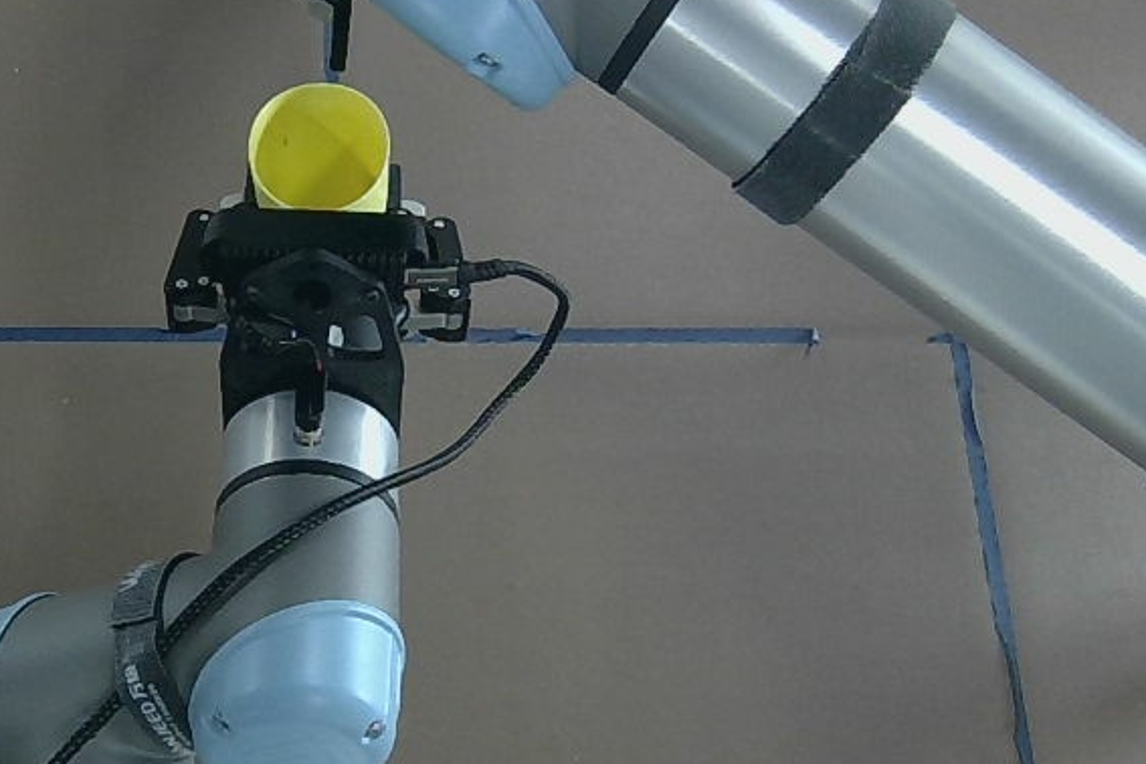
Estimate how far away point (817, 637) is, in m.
0.830
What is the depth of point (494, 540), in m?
0.853
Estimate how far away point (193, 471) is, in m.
0.862
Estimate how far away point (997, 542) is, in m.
0.852
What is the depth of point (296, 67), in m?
0.970
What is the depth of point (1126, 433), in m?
0.430
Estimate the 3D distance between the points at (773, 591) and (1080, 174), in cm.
46.6
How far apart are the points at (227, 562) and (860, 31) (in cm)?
27.9
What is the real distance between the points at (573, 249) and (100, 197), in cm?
31.4
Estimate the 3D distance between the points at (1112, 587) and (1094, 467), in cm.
7.6
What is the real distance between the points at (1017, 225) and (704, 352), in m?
0.494
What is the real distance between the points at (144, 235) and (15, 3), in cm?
20.9
